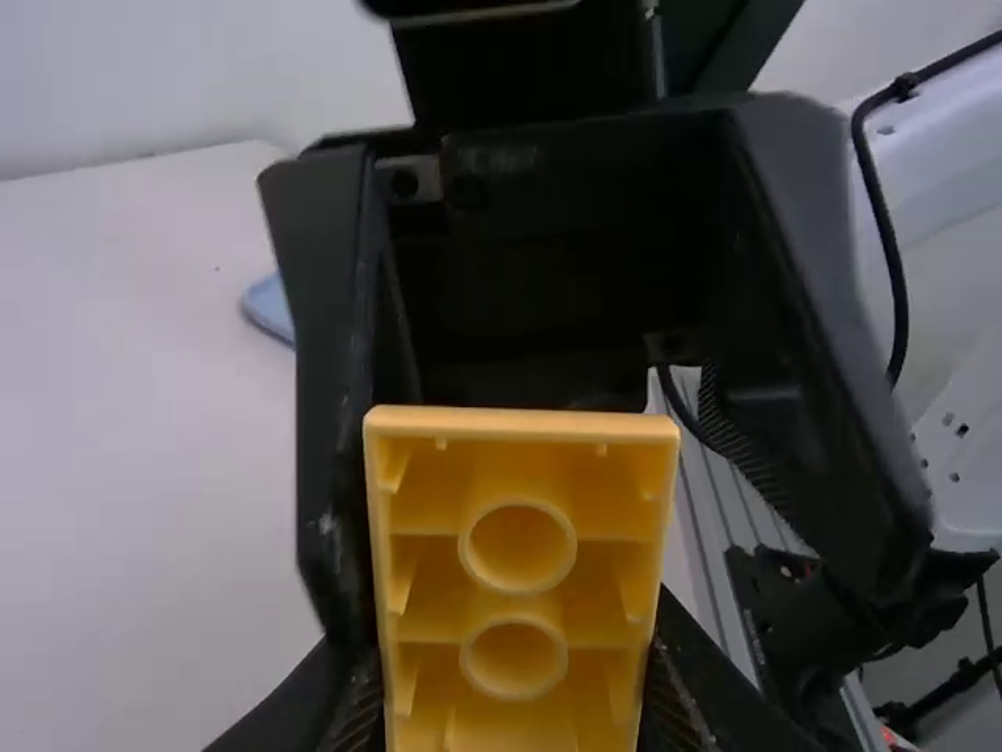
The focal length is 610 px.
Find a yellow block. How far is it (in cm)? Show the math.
Pixel: (520, 520)
Edge pixels: (376, 578), (659, 578)
Span in the image = 659 - 376 = 283 px
Physical span ~ 3.2 cm
Distance = focal length * physical span / span in the image = 610 * 3.2 / 283 = 6.9 cm
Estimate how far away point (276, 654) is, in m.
0.30
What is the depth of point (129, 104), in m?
0.61
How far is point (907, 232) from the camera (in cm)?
24.5
